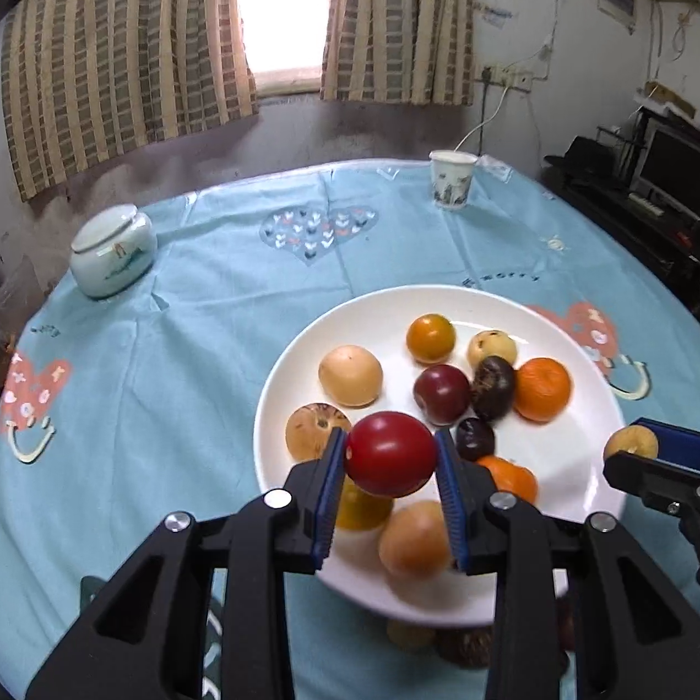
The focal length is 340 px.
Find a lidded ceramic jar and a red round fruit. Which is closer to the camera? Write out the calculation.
Lidded ceramic jar: pixel (114, 250), depth: about 29.8 cm
Red round fruit: pixel (391, 453), depth: about 10.5 cm
Depths: 10.5 < 29.8
Answer: red round fruit
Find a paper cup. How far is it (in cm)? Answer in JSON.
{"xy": [450, 179], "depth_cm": 44.7}
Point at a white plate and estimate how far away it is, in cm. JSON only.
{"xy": [299, 352], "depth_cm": 24.0}
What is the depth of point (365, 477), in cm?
10.6
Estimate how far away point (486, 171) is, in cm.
59.5
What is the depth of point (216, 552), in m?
0.063
